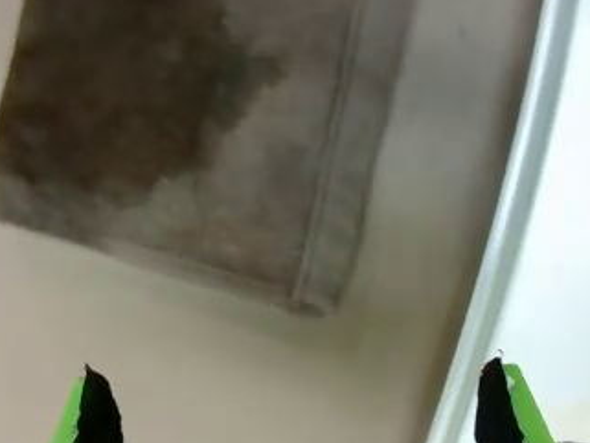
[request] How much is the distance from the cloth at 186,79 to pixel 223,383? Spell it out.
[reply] thirteen centimetres
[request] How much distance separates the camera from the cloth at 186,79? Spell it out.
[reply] twenty-six centimetres
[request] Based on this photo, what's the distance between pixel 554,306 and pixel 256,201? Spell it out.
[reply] thirteen centimetres
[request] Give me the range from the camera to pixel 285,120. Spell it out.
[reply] twenty-six centimetres
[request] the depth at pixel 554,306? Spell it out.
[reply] twenty-six centimetres
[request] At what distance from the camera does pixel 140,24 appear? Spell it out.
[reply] twenty-six centimetres
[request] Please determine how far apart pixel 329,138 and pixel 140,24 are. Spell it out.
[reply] nine centimetres
